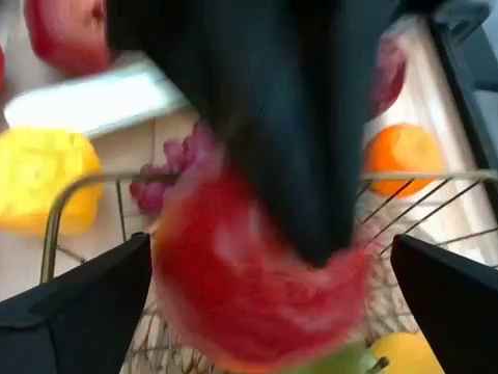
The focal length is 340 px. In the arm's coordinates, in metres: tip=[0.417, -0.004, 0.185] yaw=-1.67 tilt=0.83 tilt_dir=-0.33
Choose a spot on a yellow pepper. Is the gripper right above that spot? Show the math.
Yellow pepper: at (38, 157)
Where the gripper would land: (278, 246)
Error right in the image ≈ -0.121 m
Error up in the image ≈ 0.080 m
Image right, in the arm's axes = (cos(yaw), sin(yaw)) = (cos(-1.67), sin(-1.67)) = (-0.099, -0.995)
Image up, in the arm's axes = (-sin(yaw), cos(yaw)) = (0.995, -0.099)
Move = error right * image right + error up * image up = -0.121 * (-0.099, -0.995) + 0.080 * (0.995, -0.099) = (0.092, 0.112) m
New position = tip + move = (0.417, -0.004) + (0.092, 0.112) = (0.509, 0.108) m
Length of the move = sqrt(0.092^2 + 0.112^2) = 0.145 m
Lined up (within 0.02 m)? 0.145 >= 0.02, so no
